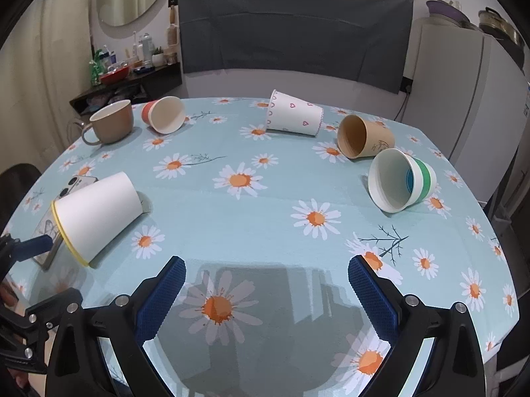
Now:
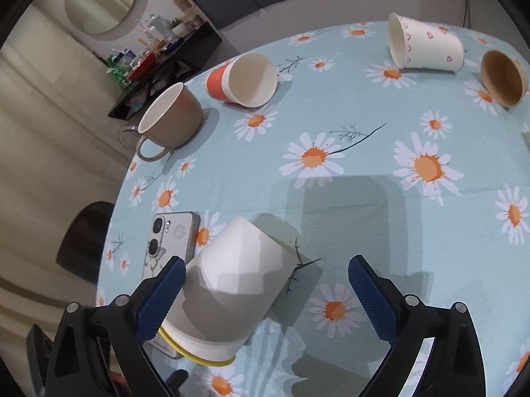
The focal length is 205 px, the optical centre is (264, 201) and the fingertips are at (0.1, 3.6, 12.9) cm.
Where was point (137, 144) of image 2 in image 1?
[84, 129]
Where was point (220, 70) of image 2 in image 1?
[152, 102]
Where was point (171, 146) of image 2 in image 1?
[103, 140]
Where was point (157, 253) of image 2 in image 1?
[65, 195]
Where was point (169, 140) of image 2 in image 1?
[105, 135]
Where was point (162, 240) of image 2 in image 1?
[71, 189]
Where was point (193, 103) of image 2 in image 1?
[129, 119]
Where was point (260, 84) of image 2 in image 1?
[173, 121]
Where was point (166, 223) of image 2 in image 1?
[78, 180]
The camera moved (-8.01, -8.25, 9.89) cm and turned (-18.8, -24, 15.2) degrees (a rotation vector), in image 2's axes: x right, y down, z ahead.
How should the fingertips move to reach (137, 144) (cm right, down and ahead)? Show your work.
In image 1: (84, 129)
Lens distortion: too large to triangulate
Depth ≈ 25.2 cm
Right of the camera ≈ -18.7 cm
Down from the camera ≈ -8.4 cm
From the fingertips = (right, down, depth) - fingertips = (-18.7, -8.4, 25.2) - (0.1, 3.6, 12.9) = (-18.8, -12.0, 12.3) cm
Would closing now pinch that exact spot? no
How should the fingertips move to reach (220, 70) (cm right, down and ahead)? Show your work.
In image 1: (152, 102)
Lens distortion: too large to triangulate
Depth ≈ 22.1 cm
Right of the camera ≈ -5.6 cm
Down from the camera ≈ -17.0 cm
From the fingertips = (right, down, depth) - fingertips = (-5.6, -17.0, 22.1) - (0.1, 3.6, 12.9) = (-5.7, -20.6, 9.2) cm
Would closing now pinch that exact spot? no
